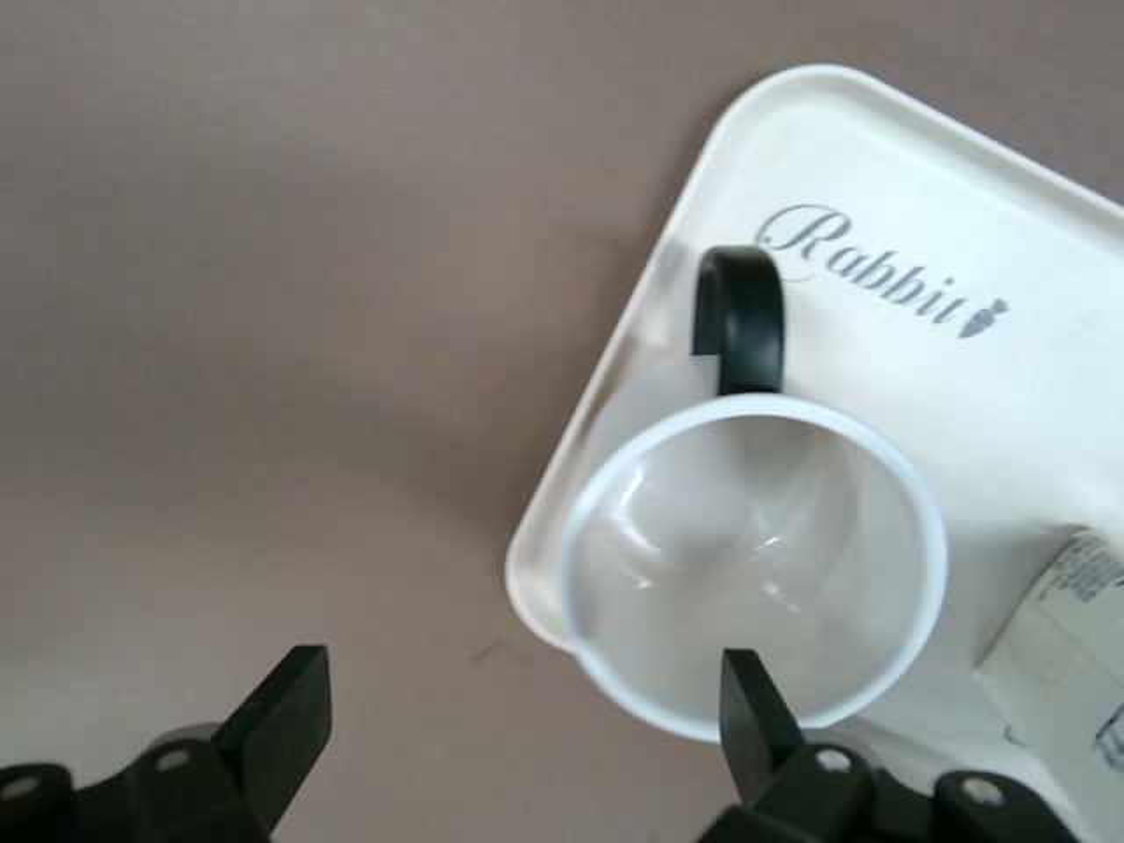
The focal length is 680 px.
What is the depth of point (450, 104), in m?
0.221
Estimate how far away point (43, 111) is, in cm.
22.9
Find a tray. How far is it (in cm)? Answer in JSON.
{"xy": [954, 273], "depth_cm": 22.4}
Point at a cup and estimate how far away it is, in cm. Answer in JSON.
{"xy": [743, 517], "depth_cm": 25.1}
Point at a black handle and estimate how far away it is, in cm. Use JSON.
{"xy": [740, 299], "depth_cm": 16.1}
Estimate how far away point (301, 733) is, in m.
0.136
